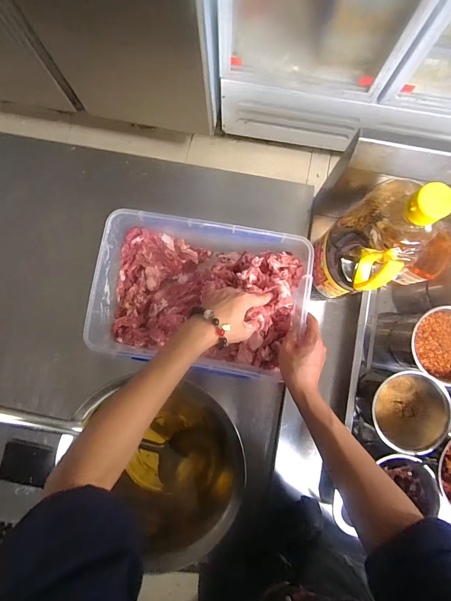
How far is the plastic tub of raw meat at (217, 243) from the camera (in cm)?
57.7
